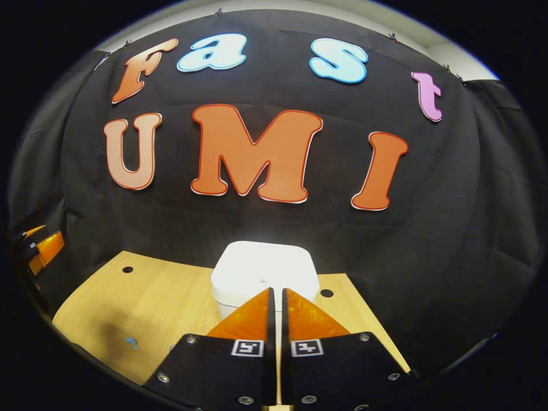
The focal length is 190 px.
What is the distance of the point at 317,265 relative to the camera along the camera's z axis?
2.234 feet

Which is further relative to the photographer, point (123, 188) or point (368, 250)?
point (368, 250)

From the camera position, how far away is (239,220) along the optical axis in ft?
1.91

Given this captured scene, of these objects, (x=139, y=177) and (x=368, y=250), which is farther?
(x=368, y=250)

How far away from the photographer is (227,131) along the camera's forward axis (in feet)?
1.50

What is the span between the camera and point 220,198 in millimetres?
545

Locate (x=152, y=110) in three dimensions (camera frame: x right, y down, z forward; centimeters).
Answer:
(-36.7, -33.2, 39.7)

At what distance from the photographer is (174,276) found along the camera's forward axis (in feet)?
1.96

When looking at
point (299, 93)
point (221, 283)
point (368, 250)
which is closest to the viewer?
point (221, 283)

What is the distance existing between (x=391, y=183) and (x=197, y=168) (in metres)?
0.62

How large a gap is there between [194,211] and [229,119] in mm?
338

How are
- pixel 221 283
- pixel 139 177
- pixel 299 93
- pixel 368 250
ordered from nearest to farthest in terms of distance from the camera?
pixel 221 283
pixel 299 93
pixel 139 177
pixel 368 250

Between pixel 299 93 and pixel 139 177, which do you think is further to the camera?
pixel 139 177

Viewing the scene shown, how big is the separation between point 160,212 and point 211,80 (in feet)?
1.68

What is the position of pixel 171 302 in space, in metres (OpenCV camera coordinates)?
(-0.340, 0.356, 0.459)

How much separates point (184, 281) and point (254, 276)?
17.53 inches

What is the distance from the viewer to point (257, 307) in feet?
0.36

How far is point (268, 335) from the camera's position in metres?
0.08

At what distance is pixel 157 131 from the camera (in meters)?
0.43

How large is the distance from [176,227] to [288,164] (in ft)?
1.48

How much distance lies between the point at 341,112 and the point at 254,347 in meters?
0.58

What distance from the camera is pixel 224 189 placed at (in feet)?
1.74

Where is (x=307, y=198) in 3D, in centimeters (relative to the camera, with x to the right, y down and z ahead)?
(10.1, -2.6, 55.5)
